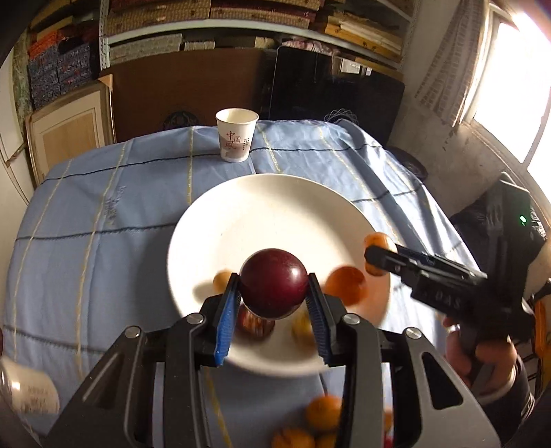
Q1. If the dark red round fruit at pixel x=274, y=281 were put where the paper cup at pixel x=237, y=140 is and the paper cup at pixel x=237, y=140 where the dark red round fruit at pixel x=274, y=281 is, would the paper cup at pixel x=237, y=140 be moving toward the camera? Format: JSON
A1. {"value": "yes"}

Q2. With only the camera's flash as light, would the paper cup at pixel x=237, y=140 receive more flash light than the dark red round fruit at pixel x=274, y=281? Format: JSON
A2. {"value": "no"}

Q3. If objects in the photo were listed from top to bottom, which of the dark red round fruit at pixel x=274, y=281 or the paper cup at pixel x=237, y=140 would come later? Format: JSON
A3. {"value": "the dark red round fruit"}

